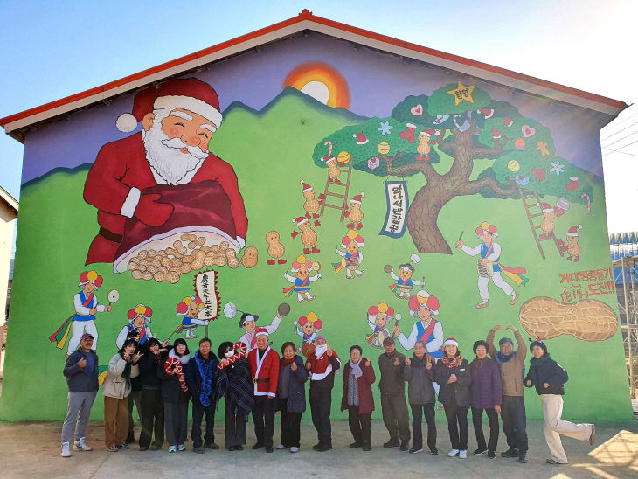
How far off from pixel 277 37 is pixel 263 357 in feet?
21.7

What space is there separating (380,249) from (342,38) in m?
4.48

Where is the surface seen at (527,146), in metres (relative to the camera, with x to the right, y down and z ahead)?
(4.34, -1.94, 10.70)

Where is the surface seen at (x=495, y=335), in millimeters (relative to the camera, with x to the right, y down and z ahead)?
(3466, 1874, 10078)

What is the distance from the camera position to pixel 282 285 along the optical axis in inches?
396

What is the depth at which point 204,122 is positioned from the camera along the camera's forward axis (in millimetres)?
10562

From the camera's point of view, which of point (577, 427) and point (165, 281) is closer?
point (577, 427)

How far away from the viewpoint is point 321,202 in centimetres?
1038

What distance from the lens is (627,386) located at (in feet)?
32.5

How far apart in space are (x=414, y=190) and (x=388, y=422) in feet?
15.2

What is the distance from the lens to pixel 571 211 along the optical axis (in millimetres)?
10477

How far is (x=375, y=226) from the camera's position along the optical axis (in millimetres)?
10336

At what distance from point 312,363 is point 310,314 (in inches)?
80.1

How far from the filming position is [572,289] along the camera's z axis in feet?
33.6

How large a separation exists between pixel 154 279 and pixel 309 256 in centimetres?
306

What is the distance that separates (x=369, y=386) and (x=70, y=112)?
26.3 feet

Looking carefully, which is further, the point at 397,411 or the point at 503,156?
the point at 503,156

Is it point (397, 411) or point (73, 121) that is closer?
point (397, 411)

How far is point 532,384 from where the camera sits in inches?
289

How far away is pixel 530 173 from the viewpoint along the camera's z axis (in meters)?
10.6

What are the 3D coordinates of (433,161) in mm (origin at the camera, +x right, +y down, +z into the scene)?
(2357, -1605, 10555)
